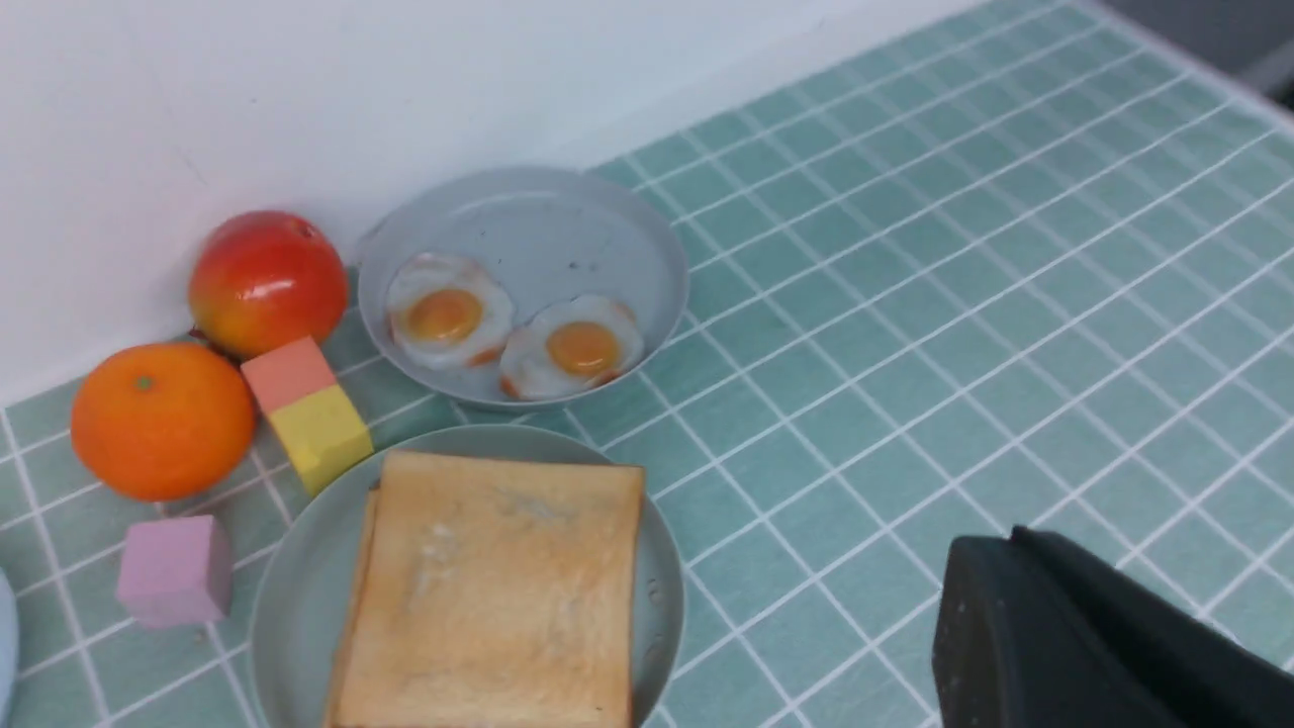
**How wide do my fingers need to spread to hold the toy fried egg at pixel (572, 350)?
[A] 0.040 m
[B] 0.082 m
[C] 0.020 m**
B

